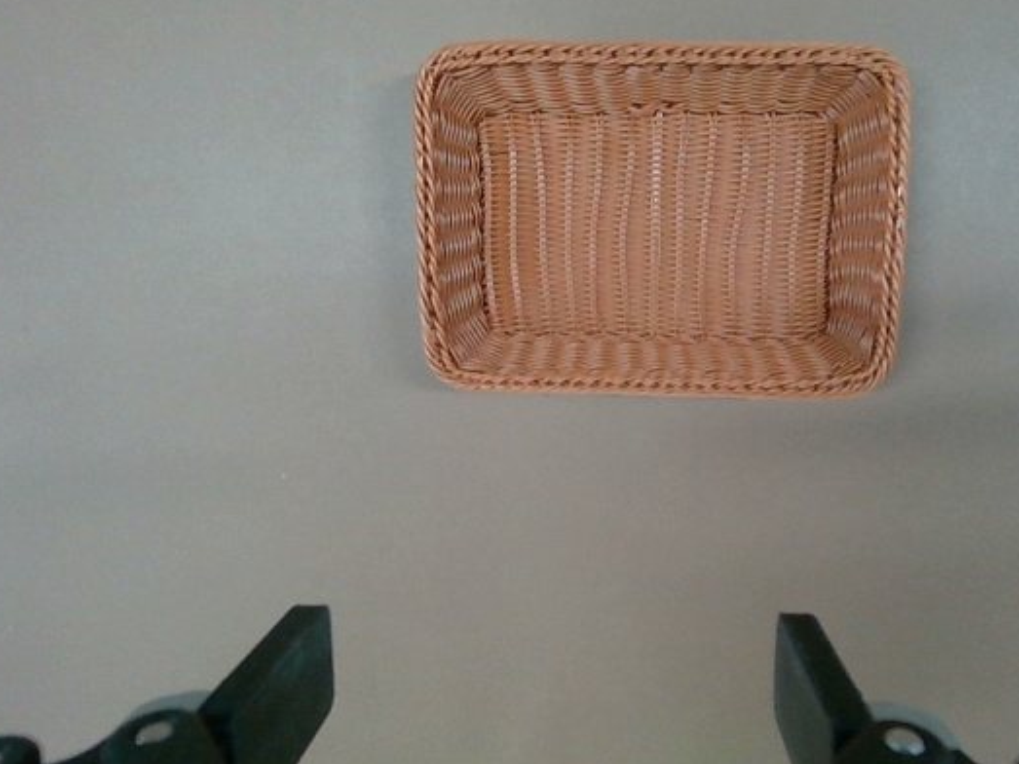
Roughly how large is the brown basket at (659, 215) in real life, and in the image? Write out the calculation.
True span ~ 34.3 cm
Edges: (420, 216), (903, 222)
Span in the image = sqrt((903 - 420)**2 + (222 - 216)**2) = 483 px
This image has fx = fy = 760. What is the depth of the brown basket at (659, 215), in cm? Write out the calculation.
Distance from the camera = focal length * true span / span in the image = 760 * 34.3 / 483 = 54.0 cm
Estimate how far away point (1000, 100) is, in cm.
57.1
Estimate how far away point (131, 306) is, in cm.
62.4
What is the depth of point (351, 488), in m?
0.643
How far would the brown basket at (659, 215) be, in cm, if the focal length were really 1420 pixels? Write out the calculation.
Distance from the camera = focal length * true span / span in the image = 1420 * 34.3 / 483 = 100.8 cm
